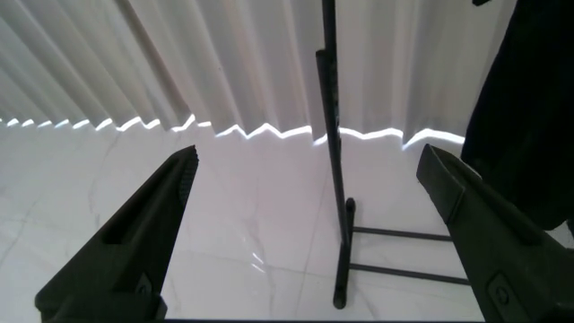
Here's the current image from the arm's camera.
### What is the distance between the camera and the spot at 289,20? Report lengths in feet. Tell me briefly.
It's about 3.6 ft away.

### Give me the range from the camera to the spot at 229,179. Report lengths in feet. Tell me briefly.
That's 4.5 ft.

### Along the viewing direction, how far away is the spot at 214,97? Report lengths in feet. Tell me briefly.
It's about 4.9 ft away.

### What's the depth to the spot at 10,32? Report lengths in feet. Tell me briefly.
Roughly 4.9 ft.

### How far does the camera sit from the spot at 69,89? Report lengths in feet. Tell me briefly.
The spot at 69,89 sits about 5.6 ft away.

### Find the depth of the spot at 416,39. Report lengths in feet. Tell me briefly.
I'd estimate 3.4 ft.

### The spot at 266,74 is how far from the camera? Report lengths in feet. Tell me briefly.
Its depth is about 4.3 ft.

